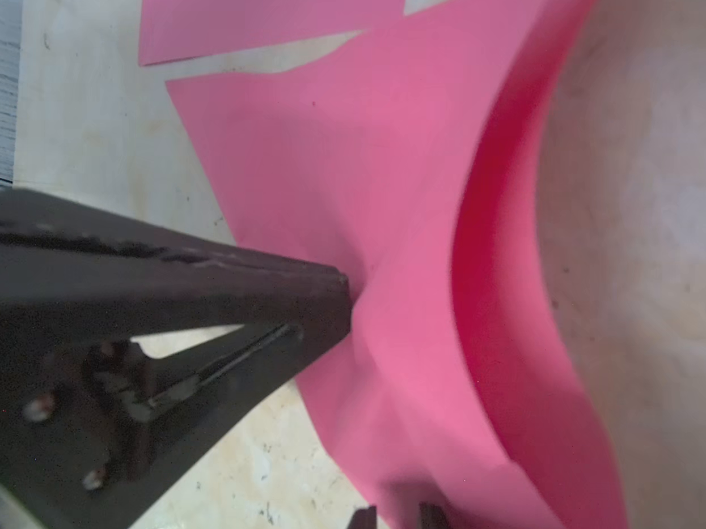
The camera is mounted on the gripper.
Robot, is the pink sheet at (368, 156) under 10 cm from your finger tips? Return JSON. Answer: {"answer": true}
